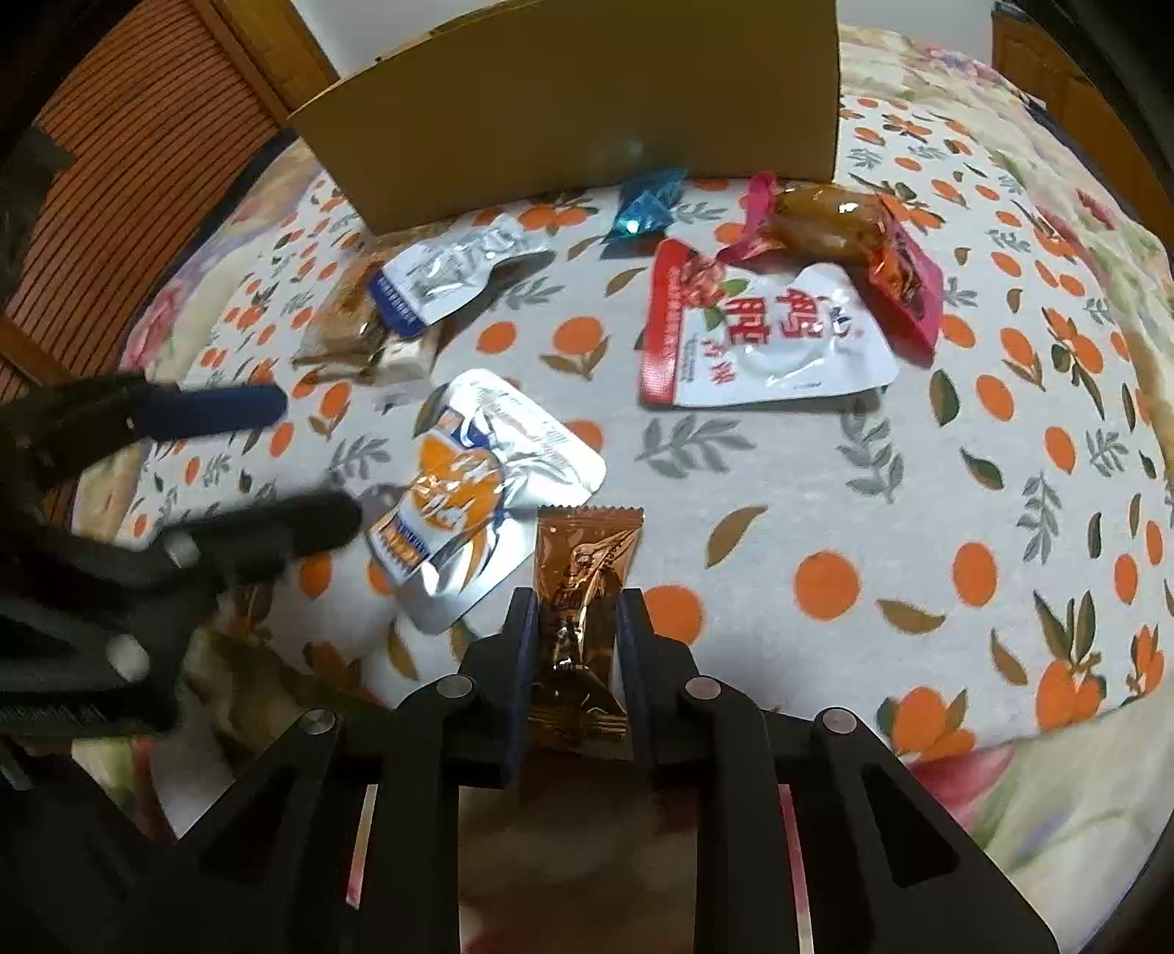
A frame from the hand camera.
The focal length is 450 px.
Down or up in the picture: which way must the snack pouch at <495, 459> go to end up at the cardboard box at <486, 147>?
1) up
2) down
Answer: 1) up
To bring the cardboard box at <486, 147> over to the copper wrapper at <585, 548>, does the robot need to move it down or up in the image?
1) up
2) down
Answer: 2) down
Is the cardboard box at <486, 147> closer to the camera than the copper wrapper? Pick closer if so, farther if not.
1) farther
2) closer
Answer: 1) farther
